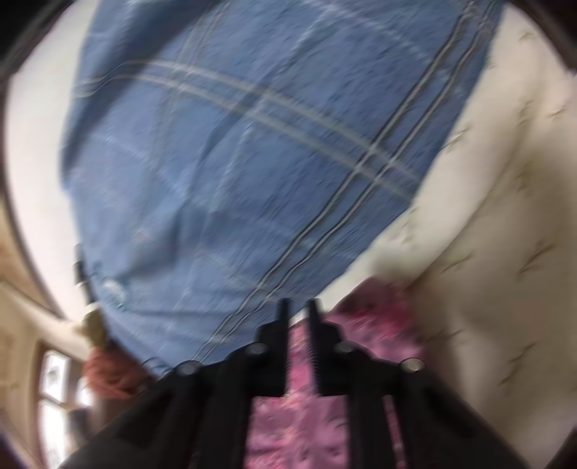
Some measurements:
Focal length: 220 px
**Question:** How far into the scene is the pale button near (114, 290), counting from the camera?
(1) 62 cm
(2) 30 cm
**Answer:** 2

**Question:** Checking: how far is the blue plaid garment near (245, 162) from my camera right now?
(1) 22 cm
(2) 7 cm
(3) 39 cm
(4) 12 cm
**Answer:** 4

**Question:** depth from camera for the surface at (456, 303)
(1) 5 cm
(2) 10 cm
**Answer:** 2

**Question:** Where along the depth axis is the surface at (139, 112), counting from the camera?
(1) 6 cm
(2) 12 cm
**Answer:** 2

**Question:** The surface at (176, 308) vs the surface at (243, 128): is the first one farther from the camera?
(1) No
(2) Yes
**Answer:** 2

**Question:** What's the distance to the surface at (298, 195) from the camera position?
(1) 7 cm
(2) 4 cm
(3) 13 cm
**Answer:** 3

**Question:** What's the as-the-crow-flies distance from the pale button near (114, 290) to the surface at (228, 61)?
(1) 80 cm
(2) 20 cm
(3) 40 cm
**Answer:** 3

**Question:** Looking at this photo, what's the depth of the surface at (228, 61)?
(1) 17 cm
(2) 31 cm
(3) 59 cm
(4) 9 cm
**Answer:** 4

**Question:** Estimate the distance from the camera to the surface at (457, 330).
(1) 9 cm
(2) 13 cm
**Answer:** 1

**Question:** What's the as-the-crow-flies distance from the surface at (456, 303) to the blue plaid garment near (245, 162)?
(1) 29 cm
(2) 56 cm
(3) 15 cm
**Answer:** 3

